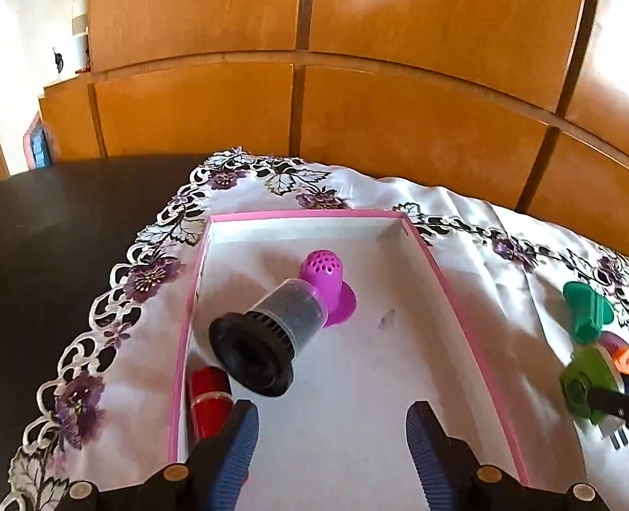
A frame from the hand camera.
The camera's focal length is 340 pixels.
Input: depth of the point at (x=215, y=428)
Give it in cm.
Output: Close to 15.8 centimeters.
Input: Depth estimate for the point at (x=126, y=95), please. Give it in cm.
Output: It's roughly 48.2 centimeters from the lens.
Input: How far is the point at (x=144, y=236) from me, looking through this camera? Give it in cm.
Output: 33.1 centimeters, roughly.
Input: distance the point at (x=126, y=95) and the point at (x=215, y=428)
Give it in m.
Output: Somewhere around 0.575 meters.
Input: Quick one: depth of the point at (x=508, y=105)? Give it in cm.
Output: Depth: 40.3 centimeters.
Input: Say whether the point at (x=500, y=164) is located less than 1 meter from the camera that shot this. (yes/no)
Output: yes
